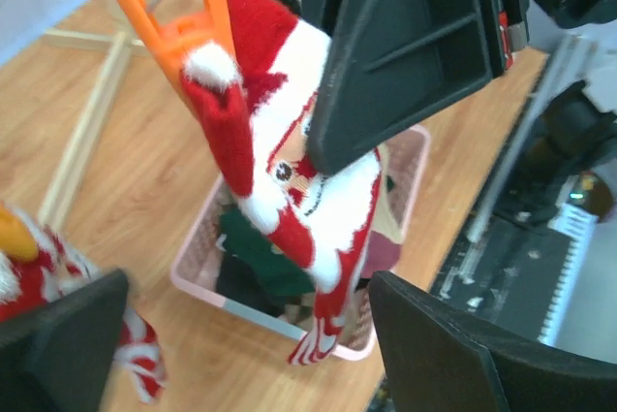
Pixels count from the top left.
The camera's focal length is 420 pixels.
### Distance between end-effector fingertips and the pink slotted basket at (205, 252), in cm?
~34.5 centimeters

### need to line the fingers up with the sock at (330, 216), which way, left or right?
Right

